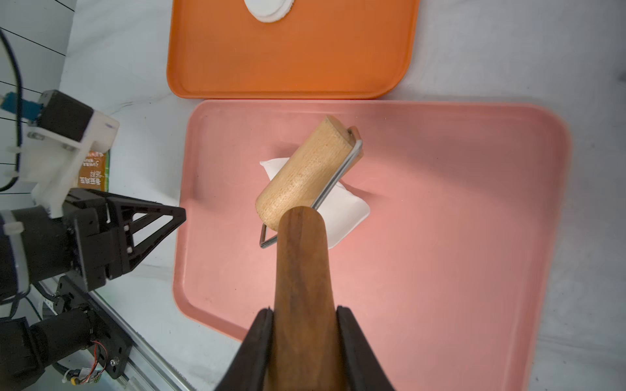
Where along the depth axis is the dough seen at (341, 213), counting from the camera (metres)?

0.232 metres

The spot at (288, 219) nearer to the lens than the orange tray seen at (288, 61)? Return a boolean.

true

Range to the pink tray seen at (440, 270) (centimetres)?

20.5 centimetres

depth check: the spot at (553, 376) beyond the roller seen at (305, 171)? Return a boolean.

true

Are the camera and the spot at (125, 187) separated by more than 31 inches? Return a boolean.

false

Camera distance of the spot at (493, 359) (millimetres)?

191 millimetres

